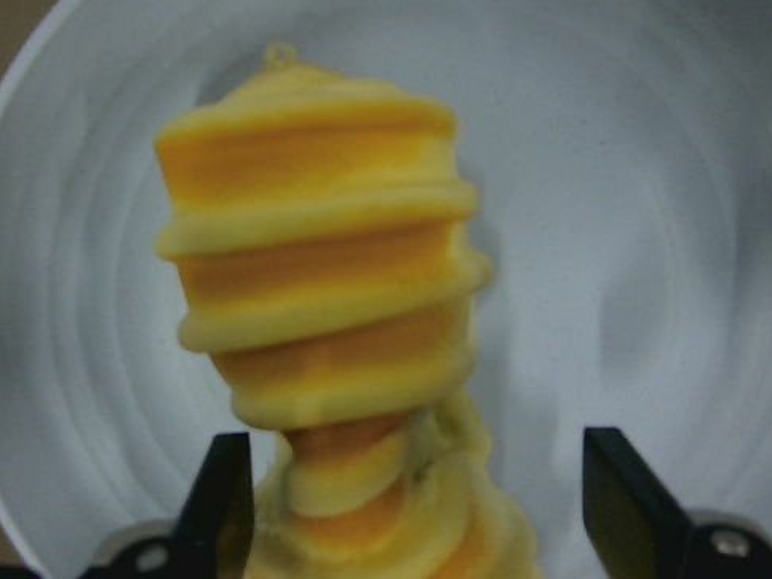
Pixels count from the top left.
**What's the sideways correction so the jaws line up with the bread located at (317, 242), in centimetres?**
1.9 cm left

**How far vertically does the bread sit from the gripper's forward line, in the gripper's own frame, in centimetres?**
5.3 cm up

